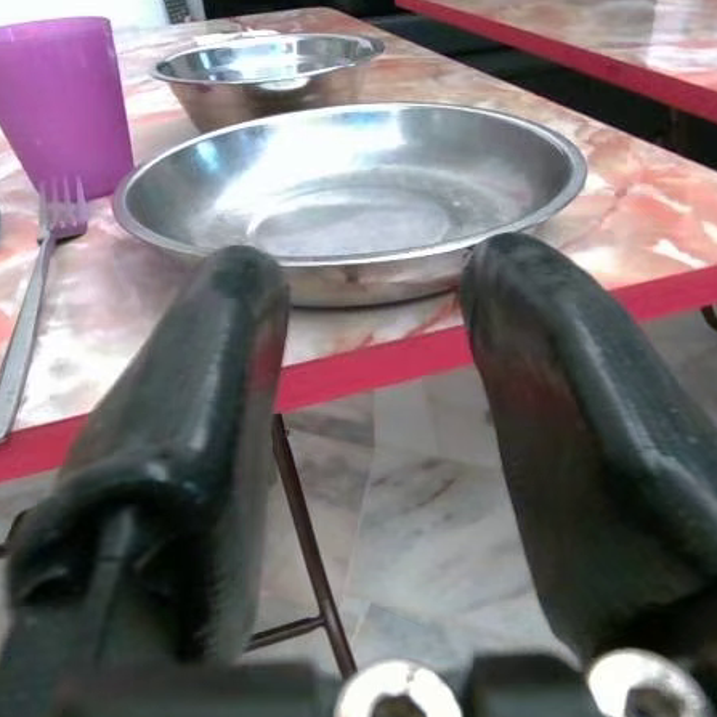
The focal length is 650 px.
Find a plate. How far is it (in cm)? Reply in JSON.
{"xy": [353, 191], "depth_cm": 30.8}
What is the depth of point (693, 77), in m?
0.442
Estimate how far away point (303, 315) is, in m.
0.236
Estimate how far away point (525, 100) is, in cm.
46.7
